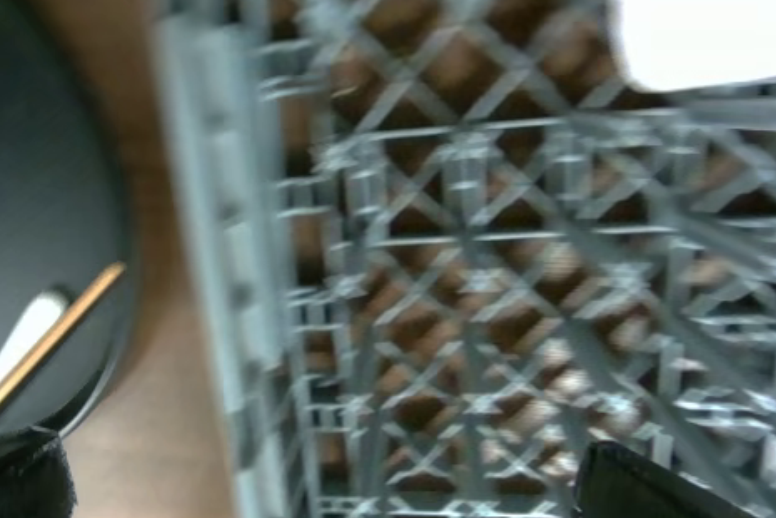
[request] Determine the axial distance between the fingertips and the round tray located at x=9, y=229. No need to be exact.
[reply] About 25 centimeters.
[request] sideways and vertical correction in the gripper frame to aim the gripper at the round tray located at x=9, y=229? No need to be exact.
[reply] The gripper should go 20 centimeters to the left and 5 centimeters down.
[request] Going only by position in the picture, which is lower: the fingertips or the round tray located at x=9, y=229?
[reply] In the picture, the fingertips appear lower than the round tray located at x=9, y=229.
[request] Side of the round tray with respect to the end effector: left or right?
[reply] From what I can see, left.
